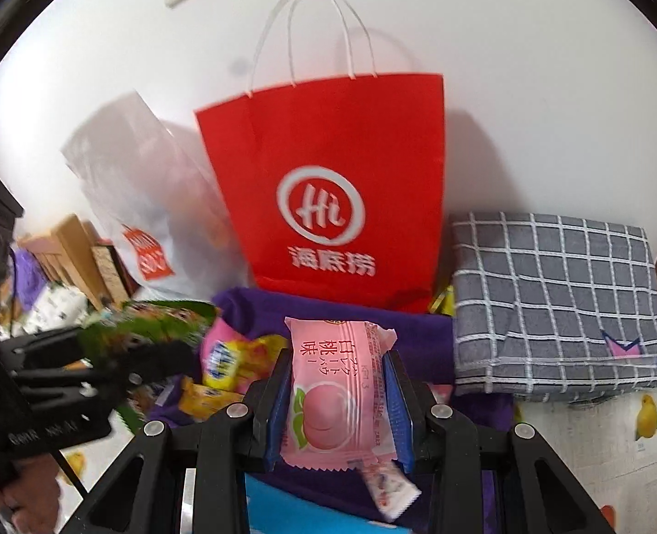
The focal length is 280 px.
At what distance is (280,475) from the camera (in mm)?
205

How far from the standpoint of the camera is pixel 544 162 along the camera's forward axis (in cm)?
26.6

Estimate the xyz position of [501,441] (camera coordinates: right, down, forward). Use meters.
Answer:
(0.049, 0.049, 0.058)

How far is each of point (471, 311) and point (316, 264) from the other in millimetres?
173

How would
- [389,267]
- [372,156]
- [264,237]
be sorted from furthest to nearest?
[264,237] → [389,267] → [372,156]

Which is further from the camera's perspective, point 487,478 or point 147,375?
point 487,478

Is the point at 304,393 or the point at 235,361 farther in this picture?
the point at 235,361

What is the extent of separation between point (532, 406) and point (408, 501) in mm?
174

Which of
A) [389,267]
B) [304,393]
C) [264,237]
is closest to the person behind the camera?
[304,393]

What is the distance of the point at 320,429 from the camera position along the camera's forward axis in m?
0.088

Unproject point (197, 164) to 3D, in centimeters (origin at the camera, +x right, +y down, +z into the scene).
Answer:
(-19.2, -15.2, 36.5)

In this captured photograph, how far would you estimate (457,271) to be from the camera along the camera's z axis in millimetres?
294

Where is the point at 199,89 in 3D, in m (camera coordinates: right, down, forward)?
(-0.199, -0.274, 0.337)

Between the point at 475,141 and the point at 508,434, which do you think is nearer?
the point at 508,434

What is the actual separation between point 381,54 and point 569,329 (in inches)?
14.78

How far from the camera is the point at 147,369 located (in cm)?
11.1

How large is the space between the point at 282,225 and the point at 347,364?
0.213m

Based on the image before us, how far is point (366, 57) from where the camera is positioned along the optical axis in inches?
10.44

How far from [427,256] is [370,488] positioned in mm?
217

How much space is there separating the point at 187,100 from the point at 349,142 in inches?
12.78

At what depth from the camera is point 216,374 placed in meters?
0.252

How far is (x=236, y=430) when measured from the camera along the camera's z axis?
6.6 centimetres

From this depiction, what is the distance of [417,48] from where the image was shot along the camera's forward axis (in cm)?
24.1
